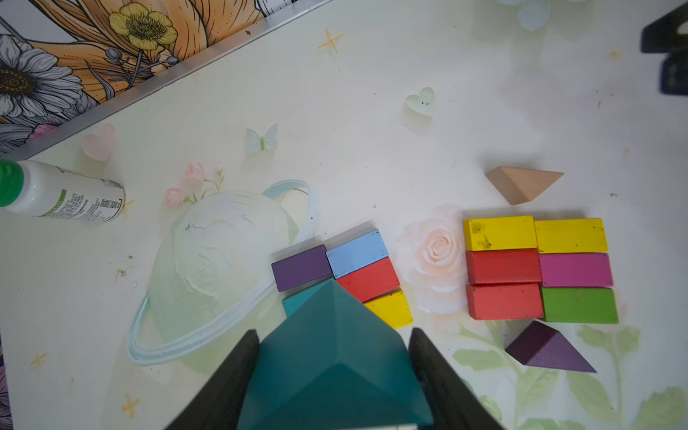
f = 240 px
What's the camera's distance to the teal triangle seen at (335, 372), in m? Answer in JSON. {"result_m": 0.065}
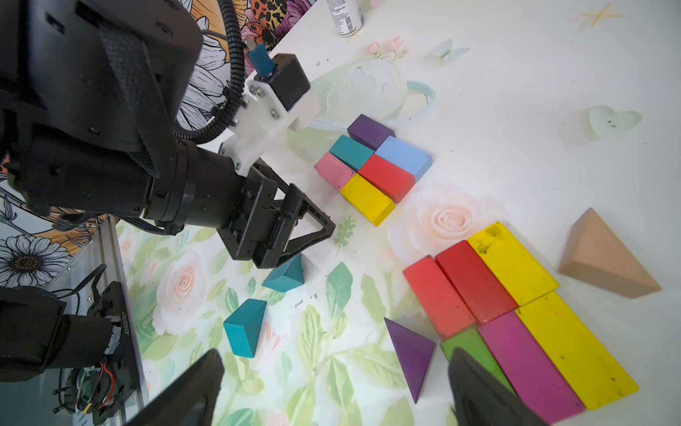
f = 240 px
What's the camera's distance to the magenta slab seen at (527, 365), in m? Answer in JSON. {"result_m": 0.161}
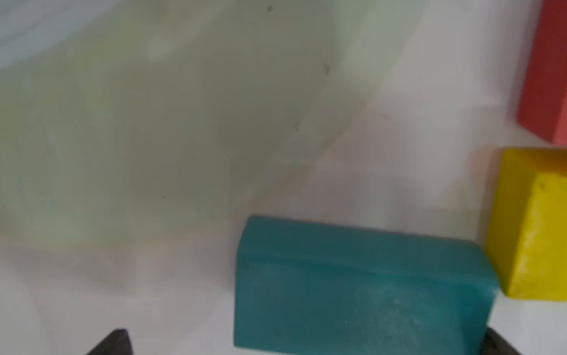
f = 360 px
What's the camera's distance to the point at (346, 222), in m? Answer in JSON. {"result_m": 0.096}
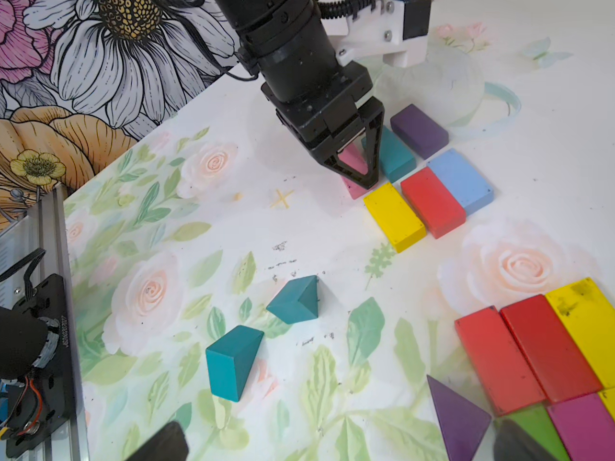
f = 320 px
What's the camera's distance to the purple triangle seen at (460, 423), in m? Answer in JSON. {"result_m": 0.172}
